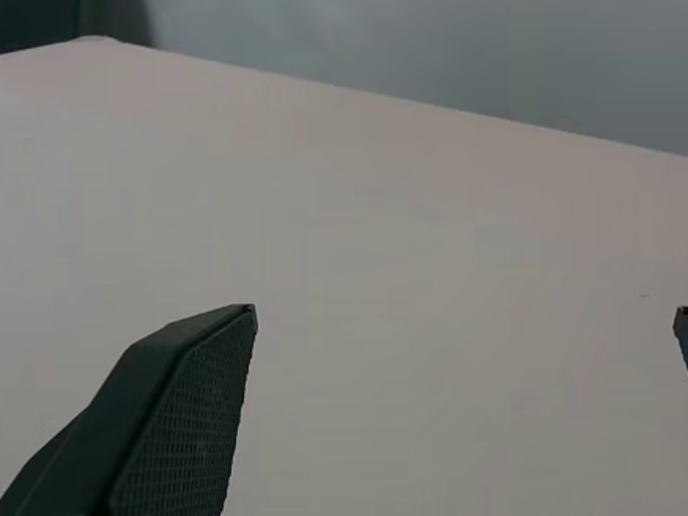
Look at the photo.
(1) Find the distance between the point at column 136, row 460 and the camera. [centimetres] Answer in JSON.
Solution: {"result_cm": 6.3}
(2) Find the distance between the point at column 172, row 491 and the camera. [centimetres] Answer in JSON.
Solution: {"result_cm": 7.1}
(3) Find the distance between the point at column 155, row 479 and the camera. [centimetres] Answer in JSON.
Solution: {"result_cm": 6.7}
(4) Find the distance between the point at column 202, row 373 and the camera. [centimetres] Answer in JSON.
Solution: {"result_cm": 8.1}
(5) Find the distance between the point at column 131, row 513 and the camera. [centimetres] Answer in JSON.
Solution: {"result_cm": 6.2}
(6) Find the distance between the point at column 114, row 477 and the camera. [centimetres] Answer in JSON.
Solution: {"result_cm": 6.0}
